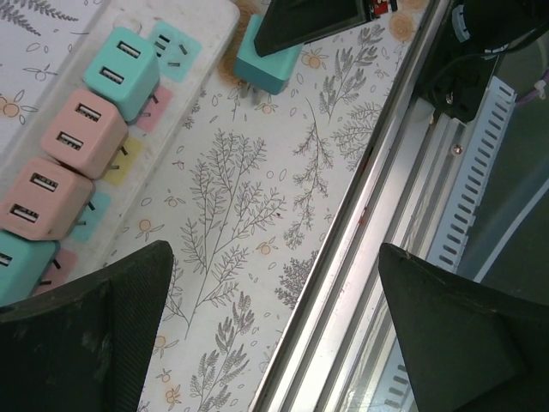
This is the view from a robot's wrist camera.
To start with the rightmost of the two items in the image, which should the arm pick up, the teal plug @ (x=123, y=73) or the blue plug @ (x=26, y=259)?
the teal plug
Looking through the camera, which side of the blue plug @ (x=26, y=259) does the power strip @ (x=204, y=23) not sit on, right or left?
left
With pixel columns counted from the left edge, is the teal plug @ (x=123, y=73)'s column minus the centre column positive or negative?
negative
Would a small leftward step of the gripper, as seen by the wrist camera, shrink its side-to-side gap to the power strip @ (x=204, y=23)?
yes
